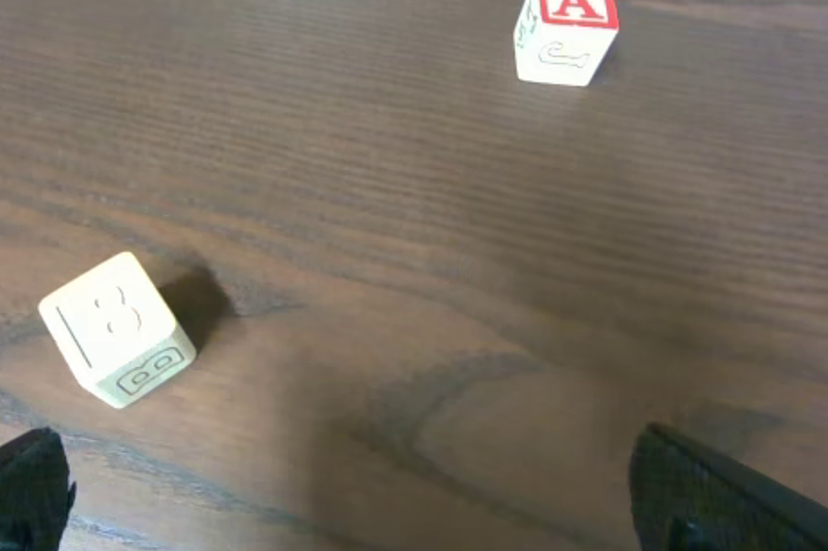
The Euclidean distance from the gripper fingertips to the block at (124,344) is 8.7 centimetres.
